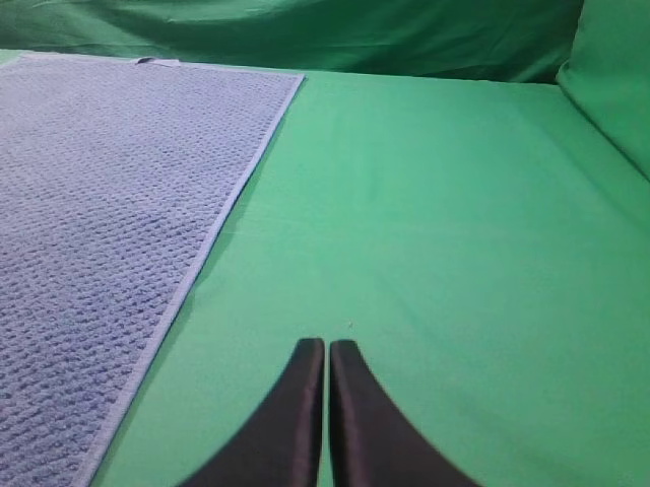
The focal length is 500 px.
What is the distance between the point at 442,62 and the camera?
2.226ft

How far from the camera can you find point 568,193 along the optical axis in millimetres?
431

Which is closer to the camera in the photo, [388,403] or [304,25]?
[388,403]

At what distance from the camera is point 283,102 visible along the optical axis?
1.913 ft

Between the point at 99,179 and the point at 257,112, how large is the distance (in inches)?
7.57

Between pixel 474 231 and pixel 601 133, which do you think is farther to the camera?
pixel 601 133

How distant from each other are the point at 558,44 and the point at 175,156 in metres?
0.496

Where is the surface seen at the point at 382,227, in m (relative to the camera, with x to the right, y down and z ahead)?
(0.045, -0.003, 0.389)

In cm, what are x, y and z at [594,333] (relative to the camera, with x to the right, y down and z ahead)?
(16.3, 6.1, 30.4)

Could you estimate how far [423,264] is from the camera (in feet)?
1.161

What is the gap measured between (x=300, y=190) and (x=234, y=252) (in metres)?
0.096

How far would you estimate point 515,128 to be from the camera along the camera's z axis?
0.534 m

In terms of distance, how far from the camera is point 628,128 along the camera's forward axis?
0.487 m

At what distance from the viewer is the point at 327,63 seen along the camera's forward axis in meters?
0.699

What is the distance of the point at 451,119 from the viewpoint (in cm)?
55.1

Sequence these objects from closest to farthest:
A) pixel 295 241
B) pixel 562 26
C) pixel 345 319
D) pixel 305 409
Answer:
pixel 305 409, pixel 345 319, pixel 295 241, pixel 562 26

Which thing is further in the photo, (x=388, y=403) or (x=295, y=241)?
(x=295, y=241)

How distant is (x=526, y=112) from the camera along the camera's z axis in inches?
22.37

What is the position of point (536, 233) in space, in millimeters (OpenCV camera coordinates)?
(162, 2, 384)

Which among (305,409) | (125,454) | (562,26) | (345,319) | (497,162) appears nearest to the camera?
(305,409)

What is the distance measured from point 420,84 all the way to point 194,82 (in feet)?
0.931

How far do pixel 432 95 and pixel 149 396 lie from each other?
47.5 cm

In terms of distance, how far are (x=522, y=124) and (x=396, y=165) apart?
0.561 feet
